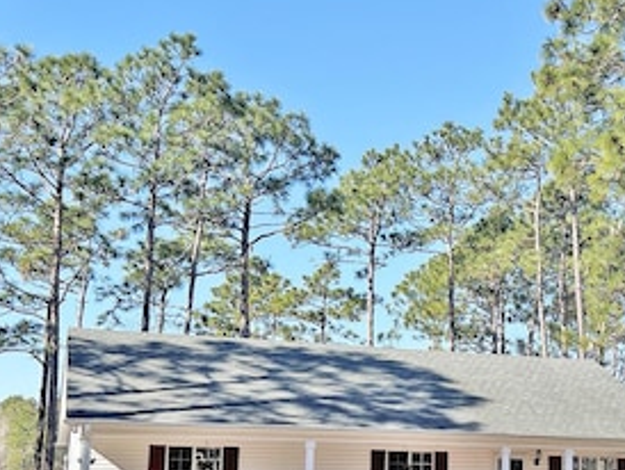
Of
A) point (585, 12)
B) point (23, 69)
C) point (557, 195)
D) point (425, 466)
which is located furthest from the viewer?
point (557, 195)

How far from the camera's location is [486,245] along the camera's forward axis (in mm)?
33416

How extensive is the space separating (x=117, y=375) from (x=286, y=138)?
13778 millimetres

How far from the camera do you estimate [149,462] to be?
1811 cm

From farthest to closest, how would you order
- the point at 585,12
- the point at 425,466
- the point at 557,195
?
the point at 557,195 > the point at 425,466 > the point at 585,12

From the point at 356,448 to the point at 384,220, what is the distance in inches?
672

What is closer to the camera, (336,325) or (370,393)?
(370,393)

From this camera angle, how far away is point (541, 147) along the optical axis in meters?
30.6

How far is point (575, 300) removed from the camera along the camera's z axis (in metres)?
32.8

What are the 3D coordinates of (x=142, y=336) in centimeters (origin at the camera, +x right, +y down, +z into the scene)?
(-351, 217, 2108)

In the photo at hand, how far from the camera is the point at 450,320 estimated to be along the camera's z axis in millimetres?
33502

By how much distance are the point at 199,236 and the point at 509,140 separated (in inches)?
414

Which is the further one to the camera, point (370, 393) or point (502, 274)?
point (502, 274)

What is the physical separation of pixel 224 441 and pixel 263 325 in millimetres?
17174

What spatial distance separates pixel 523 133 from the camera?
3097cm

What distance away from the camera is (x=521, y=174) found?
106ft

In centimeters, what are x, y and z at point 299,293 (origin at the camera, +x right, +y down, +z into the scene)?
(-39, 210, 3482)

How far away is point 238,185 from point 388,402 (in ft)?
43.4

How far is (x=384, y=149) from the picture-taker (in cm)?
3456

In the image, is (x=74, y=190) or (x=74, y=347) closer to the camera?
(x=74, y=347)

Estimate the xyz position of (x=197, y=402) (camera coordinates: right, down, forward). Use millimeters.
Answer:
(-2071, 3092, 18087)

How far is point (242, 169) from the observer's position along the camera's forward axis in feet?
102

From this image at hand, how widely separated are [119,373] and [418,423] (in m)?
5.72
